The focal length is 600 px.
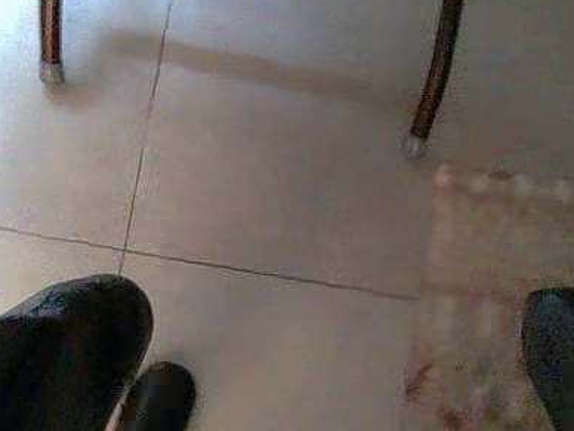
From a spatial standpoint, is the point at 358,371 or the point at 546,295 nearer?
the point at 546,295

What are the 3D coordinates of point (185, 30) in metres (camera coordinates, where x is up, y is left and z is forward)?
(0.216, 0.119, 0.708)

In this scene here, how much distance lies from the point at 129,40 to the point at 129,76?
0.04 m

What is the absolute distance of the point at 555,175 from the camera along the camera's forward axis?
0.76 metres

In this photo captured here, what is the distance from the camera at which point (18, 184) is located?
668mm

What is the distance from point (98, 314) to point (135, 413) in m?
0.59

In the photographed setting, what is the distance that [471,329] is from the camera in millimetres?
722

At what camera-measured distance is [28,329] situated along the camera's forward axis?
0.228 feet

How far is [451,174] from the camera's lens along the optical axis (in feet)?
2.42

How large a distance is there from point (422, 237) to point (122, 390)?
2.159 ft

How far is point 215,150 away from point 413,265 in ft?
0.89

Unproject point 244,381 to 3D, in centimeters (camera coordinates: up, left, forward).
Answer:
(-18.8, 4.8, 67.4)

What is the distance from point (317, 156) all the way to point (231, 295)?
0.19m

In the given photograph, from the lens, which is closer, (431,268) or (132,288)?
(132,288)

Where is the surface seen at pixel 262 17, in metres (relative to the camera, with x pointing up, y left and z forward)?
(0.235, 0.029, 0.721)

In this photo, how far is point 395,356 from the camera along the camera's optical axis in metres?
0.70

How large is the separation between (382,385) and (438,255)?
16.9 cm

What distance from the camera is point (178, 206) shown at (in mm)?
685

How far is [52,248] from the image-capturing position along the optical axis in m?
0.66

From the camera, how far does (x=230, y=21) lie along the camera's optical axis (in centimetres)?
71.5
